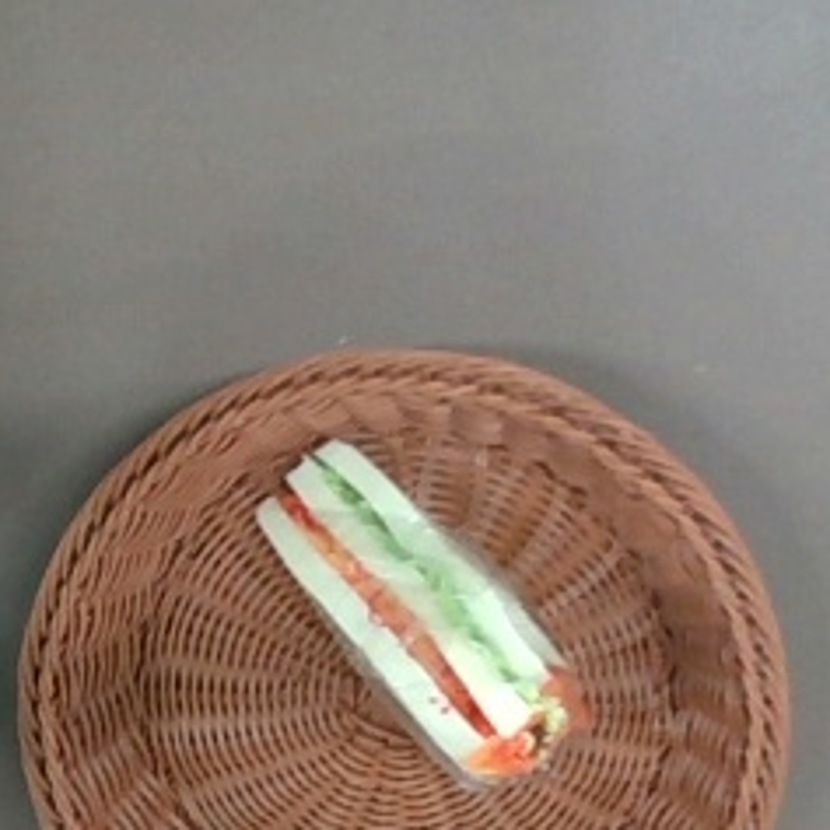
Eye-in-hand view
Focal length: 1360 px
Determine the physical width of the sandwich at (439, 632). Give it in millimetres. My estimate is 54 mm.
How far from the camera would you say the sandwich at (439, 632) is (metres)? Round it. I'd say 0.48 m.
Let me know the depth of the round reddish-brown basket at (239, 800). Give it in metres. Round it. Around 0.56 m.
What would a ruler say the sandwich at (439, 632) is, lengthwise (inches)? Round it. Roughly 6 in at its longest.
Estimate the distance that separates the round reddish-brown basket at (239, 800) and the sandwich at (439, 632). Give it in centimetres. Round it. Approximately 15 cm.
